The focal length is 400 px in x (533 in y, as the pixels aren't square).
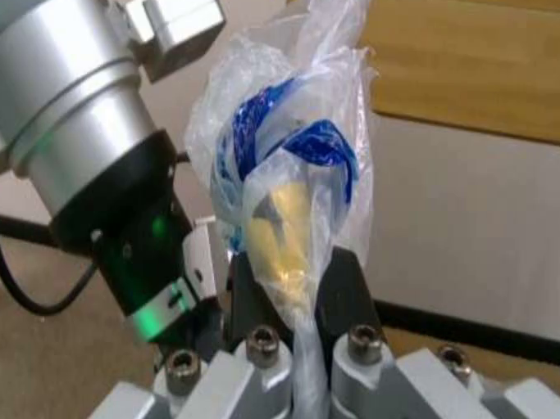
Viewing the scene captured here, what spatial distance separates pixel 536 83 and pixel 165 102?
869 mm

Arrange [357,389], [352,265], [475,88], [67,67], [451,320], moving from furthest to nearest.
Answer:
[451,320], [475,88], [67,67], [352,265], [357,389]

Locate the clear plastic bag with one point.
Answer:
(284, 161)

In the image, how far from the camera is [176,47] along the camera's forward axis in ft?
0.69

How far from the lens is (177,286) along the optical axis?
0.597ft

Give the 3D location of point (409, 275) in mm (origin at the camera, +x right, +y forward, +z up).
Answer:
(335, 1059, -130)

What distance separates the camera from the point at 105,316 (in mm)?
871

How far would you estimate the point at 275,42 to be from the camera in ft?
0.47

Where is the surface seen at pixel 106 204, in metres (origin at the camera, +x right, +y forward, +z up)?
(-0.075, 0.168, 0.002)

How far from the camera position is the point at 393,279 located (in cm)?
106.4

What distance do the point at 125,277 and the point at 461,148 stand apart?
3.186ft

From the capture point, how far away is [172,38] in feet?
0.68

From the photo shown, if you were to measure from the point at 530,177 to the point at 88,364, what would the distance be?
1034 mm

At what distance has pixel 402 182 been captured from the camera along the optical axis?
102.3cm

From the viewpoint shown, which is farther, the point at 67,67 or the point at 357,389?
the point at 67,67

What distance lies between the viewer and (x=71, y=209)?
16.7 cm

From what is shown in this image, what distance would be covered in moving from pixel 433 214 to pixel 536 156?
0.802 ft

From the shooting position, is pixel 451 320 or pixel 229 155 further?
pixel 451 320
